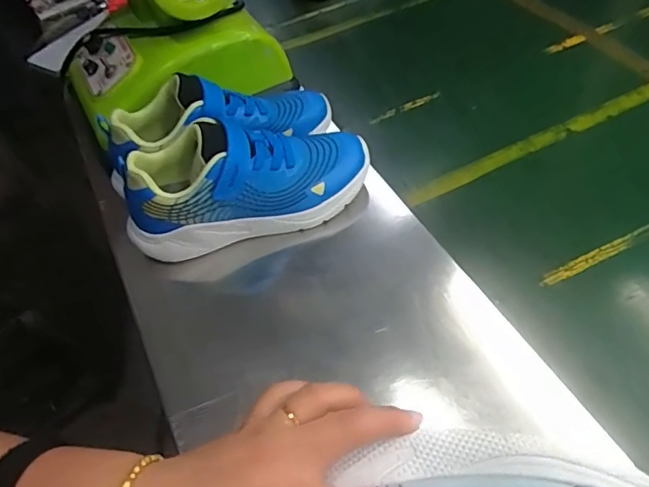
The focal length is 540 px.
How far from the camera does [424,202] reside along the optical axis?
554 mm

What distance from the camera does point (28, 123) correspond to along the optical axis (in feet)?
4.427

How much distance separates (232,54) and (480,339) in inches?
15.27

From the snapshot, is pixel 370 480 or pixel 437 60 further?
pixel 437 60

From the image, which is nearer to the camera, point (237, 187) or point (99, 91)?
point (237, 187)

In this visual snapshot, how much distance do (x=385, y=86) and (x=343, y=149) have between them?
1.390 feet

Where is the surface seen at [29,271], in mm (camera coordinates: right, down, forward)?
(-530, 50, 975)

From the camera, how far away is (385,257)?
1.553ft

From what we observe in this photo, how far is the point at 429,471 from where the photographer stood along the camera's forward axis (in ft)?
0.924

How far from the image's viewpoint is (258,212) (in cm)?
48.5

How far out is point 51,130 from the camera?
1330 millimetres

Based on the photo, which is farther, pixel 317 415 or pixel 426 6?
pixel 426 6

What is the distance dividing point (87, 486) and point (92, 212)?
130.9cm

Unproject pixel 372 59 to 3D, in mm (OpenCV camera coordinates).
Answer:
(76, -290, 855)

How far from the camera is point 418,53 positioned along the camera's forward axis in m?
0.871

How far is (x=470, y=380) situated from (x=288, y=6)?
2.237 ft

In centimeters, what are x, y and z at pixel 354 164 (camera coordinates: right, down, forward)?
(2.8, -7.5, 51.3)

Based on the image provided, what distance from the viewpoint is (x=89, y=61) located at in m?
0.603

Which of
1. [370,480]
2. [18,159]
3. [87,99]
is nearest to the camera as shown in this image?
[370,480]

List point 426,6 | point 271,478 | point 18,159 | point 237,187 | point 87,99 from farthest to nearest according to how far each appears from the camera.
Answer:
point 18,159
point 426,6
point 87,99
point 237,187
point 271,478

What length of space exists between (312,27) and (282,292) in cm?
50.7

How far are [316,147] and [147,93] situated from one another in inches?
6.99

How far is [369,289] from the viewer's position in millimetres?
457
